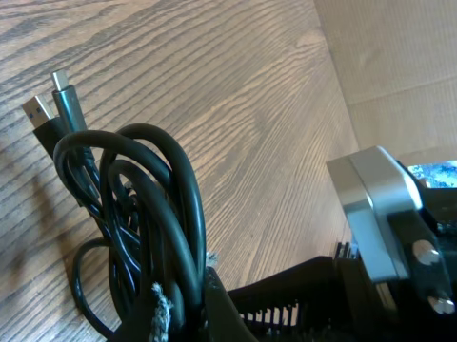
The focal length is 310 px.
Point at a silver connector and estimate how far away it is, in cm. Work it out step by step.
Location: (36, 108)
Edge pixels: (27, 117), (48, 104)
Span in the image = sqrt((48 - 27)**2 + (117 - 104)**2) = 25 px
Actual span ~ 1.2 cm
Depth = focal length * actual span / span in the image = 310 * 1.2 / 25 = 14.9 cm
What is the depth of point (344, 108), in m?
0.82
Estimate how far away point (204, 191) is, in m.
0.30
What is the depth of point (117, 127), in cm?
23.3
